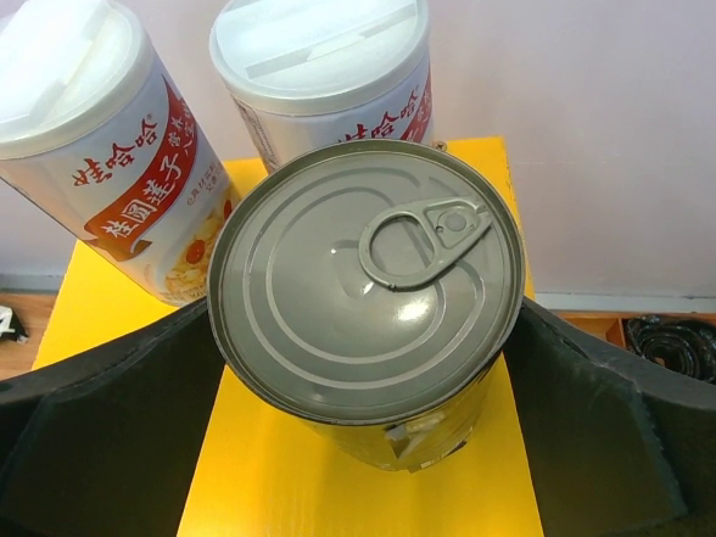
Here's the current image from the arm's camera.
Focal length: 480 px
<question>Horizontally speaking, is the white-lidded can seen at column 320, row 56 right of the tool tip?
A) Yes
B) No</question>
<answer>B</answer>
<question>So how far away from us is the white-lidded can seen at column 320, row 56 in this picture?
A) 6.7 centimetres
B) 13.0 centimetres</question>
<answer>B</answer>
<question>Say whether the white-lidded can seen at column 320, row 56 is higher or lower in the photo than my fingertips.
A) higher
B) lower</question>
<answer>A</answer>
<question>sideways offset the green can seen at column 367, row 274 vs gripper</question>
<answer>right: 0.2 centimetres</answer>
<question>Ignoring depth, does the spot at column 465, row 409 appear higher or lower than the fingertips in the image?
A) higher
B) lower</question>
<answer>B</answer>
